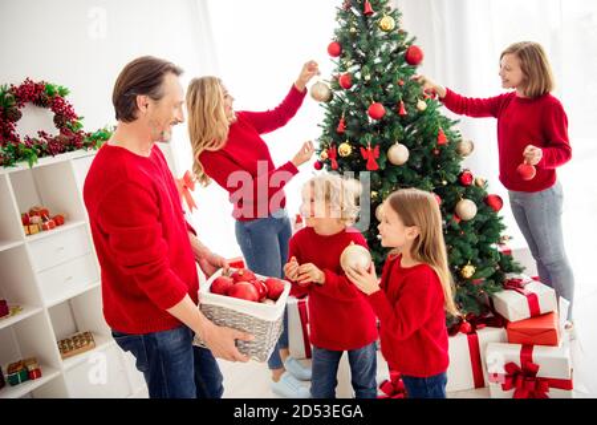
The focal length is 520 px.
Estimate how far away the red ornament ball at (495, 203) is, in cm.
242.4
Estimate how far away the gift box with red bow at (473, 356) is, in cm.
243.2
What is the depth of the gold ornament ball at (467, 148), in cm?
239.5
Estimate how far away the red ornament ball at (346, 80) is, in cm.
237.9
